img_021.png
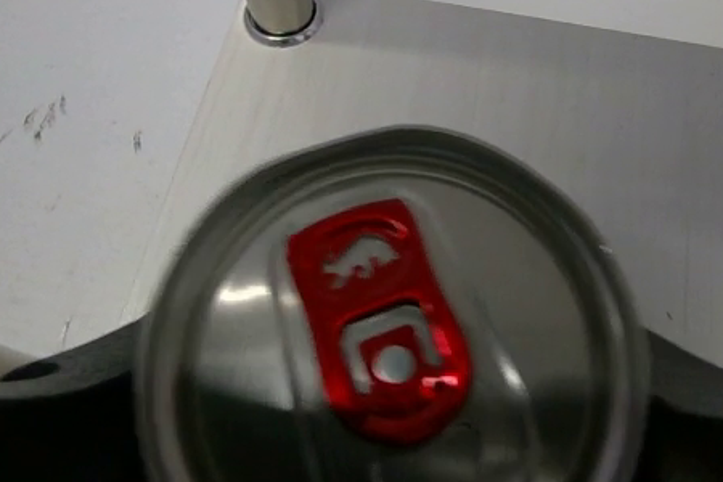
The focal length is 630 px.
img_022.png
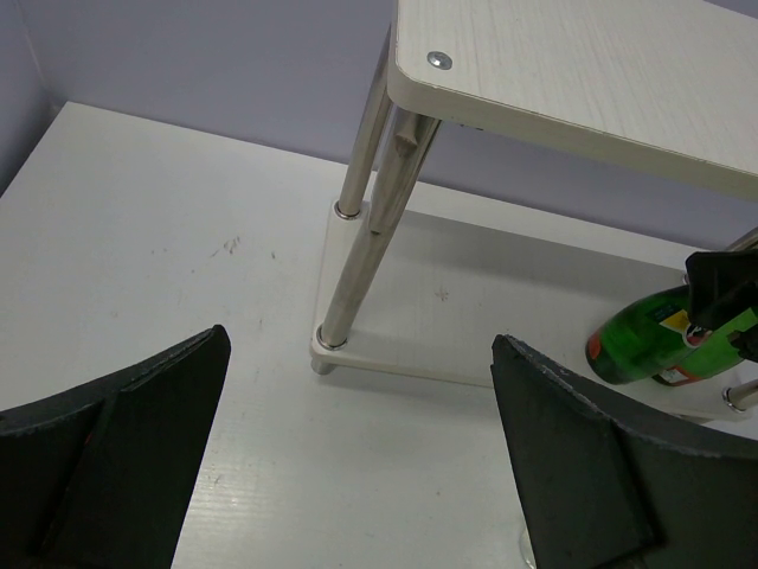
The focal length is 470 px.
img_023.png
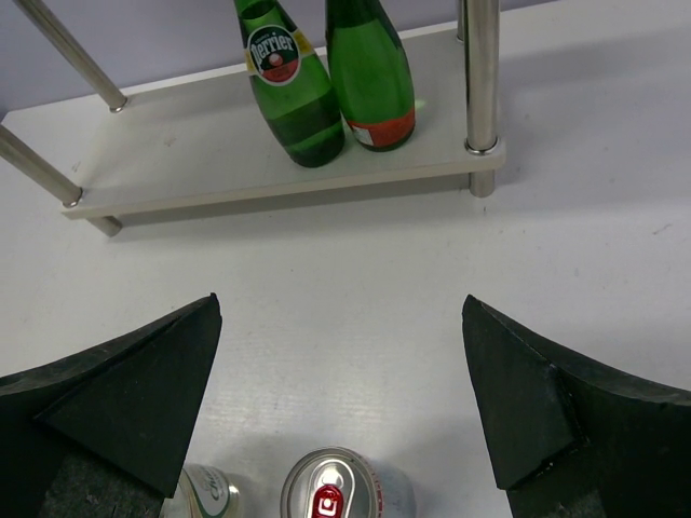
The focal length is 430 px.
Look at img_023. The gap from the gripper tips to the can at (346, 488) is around 11.3 centimeters.
